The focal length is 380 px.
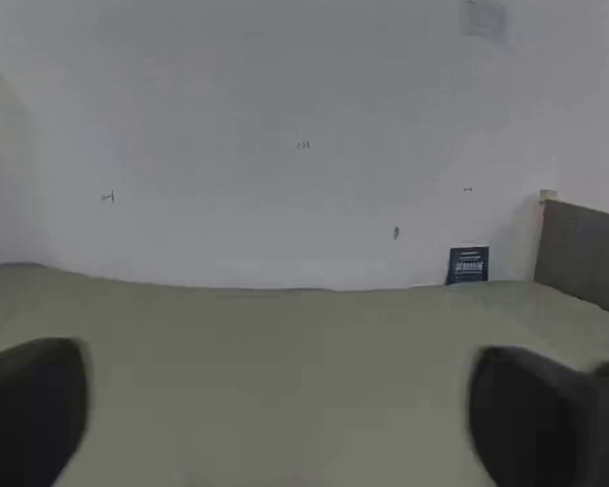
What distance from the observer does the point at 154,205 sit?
1174 millimetres

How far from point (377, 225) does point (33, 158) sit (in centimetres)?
124.4

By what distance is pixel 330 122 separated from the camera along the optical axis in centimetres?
117.6

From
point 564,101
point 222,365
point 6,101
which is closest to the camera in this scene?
point 222,365

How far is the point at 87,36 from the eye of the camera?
3.255ft

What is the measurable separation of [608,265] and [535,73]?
2.618 ft

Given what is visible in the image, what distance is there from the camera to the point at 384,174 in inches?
48.97

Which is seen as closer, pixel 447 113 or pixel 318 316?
pixel 318 316

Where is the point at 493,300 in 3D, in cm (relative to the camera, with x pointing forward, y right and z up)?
(115.2, 61.9, -20.7)

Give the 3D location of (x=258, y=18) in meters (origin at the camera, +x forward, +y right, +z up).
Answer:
(1.057, -0.144, 0.719)

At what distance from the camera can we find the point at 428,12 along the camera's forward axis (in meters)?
1.11

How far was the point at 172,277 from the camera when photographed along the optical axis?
1.24 meters

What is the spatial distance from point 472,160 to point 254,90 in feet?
2.67

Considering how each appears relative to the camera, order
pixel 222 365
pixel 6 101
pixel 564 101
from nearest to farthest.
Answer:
pixel 222 365 < pixel 6 101 < pixel 564 101

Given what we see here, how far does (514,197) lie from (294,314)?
3.150 ft

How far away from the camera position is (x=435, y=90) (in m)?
1.19

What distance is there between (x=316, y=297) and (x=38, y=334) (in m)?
0.80

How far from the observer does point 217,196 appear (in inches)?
46.92

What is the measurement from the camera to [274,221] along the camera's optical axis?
123.5 centimetres

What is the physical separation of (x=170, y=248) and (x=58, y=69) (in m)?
0.75

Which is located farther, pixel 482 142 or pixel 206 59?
pixel 482 142

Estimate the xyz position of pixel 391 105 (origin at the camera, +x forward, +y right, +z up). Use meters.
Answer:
(1.187, 0.299, 0.454)
